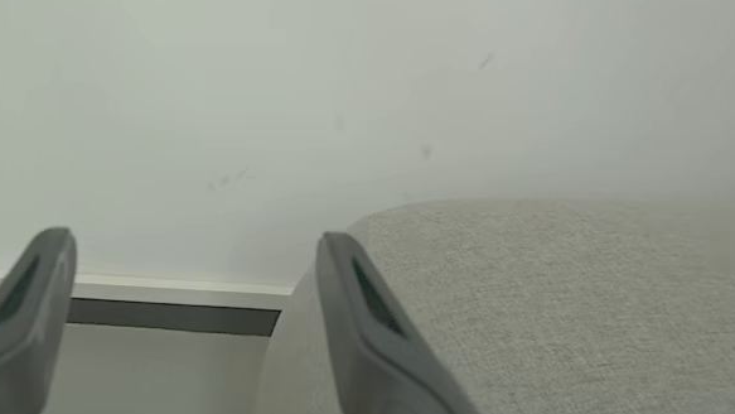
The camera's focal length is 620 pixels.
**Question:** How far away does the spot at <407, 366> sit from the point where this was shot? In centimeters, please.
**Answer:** 8.2 cm

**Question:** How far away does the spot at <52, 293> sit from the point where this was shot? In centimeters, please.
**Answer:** 8.3 cm

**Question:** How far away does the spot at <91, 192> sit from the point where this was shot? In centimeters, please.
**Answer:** 58.7 cm

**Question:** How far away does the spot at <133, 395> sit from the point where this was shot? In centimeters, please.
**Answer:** 61.1 cm

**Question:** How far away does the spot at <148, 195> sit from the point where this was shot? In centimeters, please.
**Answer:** 60.3 cm

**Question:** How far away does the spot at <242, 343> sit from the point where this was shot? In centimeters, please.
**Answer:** 71.5 cm

